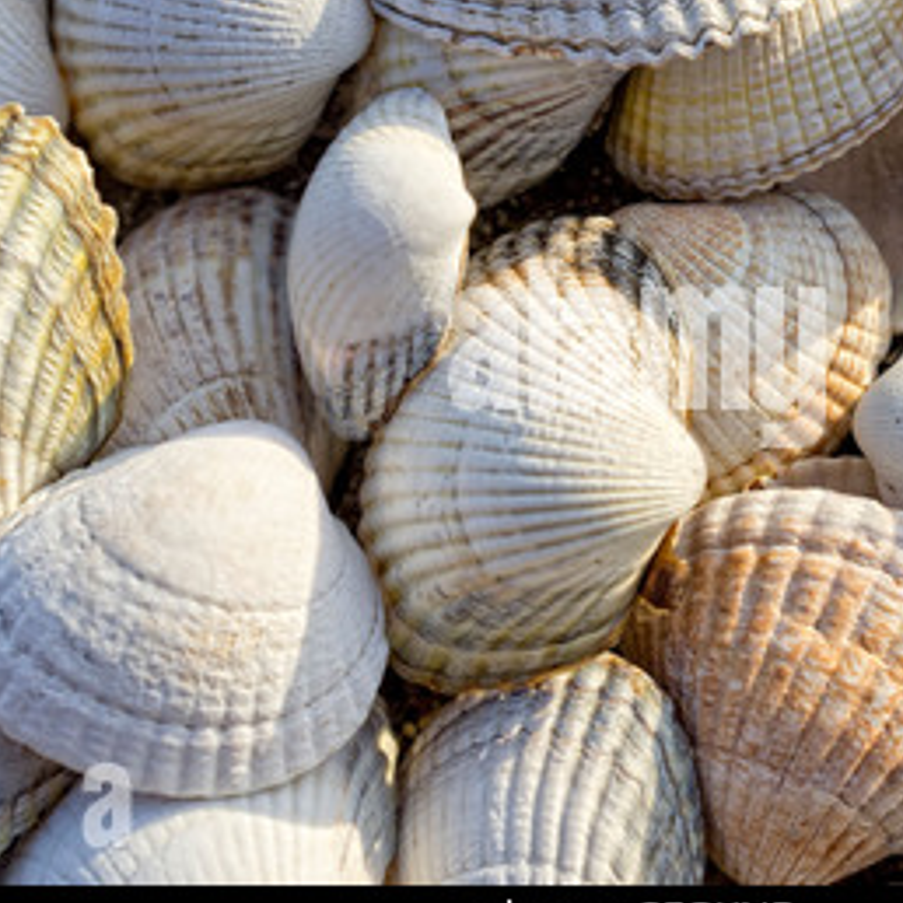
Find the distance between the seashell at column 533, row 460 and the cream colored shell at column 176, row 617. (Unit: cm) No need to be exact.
3

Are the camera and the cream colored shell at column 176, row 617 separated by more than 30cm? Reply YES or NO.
NO

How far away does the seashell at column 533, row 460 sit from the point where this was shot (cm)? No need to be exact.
18

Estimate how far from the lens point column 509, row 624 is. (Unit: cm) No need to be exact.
19

